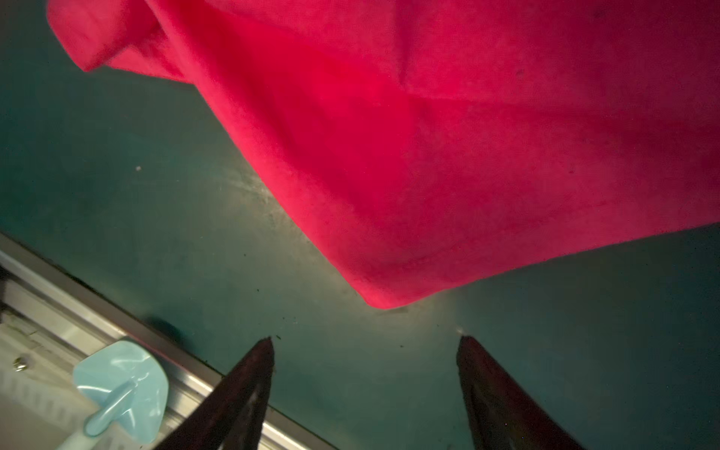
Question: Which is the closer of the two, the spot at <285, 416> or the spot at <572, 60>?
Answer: spot at <572, 60>

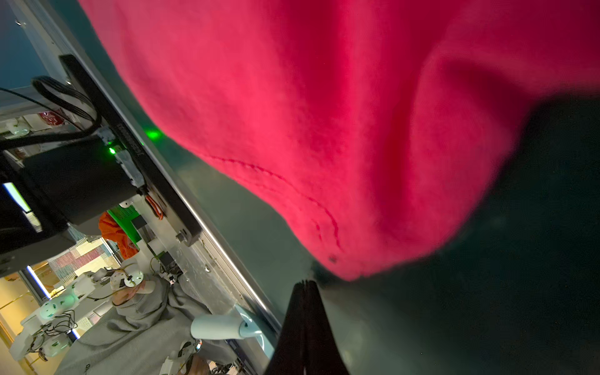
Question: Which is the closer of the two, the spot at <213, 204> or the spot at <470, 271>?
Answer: spot at <470, 271>

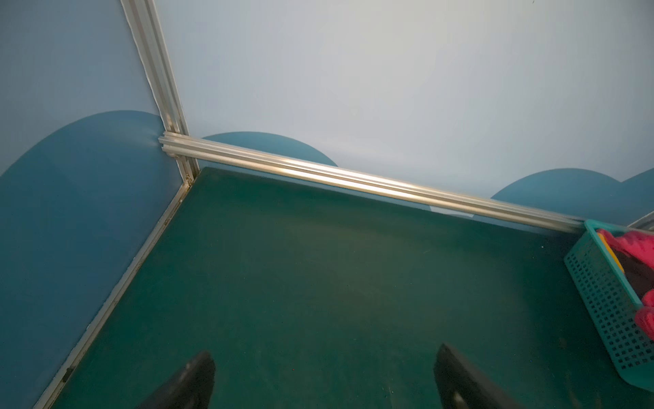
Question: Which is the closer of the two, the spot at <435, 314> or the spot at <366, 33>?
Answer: spot at <366, 33>

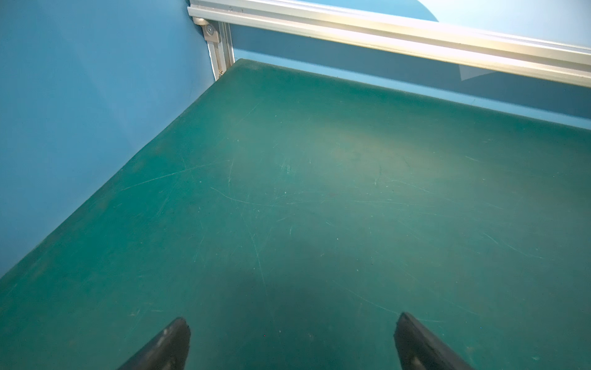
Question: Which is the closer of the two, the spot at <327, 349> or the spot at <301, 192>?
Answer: spot at <327, 349>

